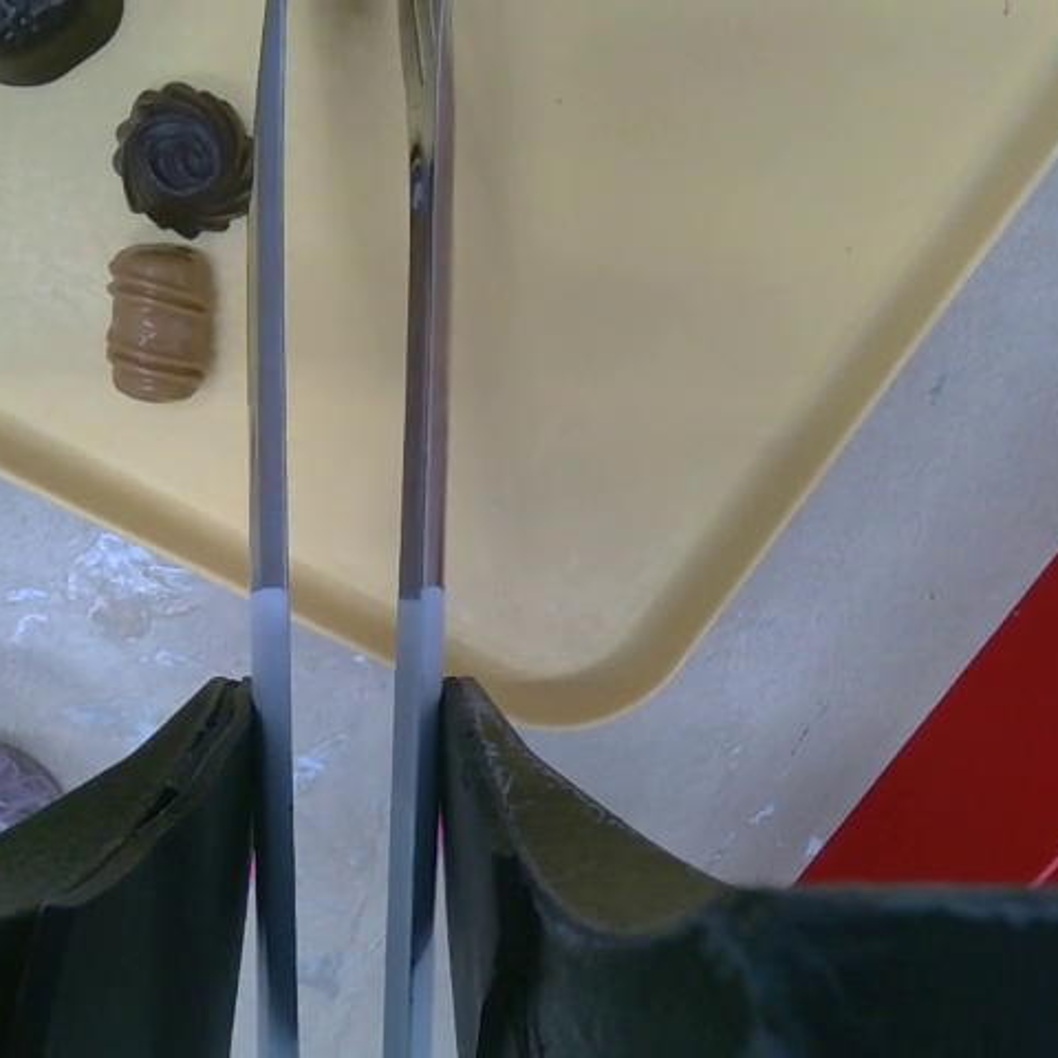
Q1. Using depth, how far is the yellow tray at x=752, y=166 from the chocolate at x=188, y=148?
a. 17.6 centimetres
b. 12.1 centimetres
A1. b. 12.1 centimetres

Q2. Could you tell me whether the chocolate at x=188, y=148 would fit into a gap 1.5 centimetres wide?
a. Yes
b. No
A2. b. No

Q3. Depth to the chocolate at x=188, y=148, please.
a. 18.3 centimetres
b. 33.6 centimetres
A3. a. 18.3 centimetres

